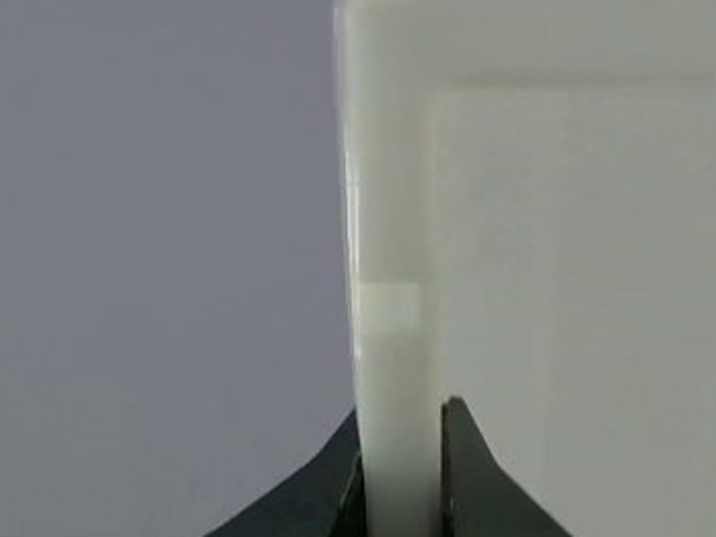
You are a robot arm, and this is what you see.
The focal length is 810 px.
Quick one: depth of the surface at column 112, row 282 (cm)? A rough figure will do. Answer: Approx. 58 cm.
Tell me the distance between the camera and the surface at column 258, row 190. In cm, please. A rough figure will do. Answer: Approx. 60 cm.
Please tell me the depth of the surface at column 198, row 116 as seen from the camera. In cm, please. A rough figure will do. Answer: Approx. 61 cm.
What depth would a depth sensor at the camera report for the surface at column 145, row 328 (cm)? A rough figure will do. Answer: Approx. 58 cm.
What's the distance to the surface at column 200, row 40 from the camera position (cm)? A rough figure will do. Answer: Approx. 62 cm.
In this picture, how far from the camera is the surface at column 36, row 85 (cm)? A rough figure will do. Answer: Approx. 60 cm.
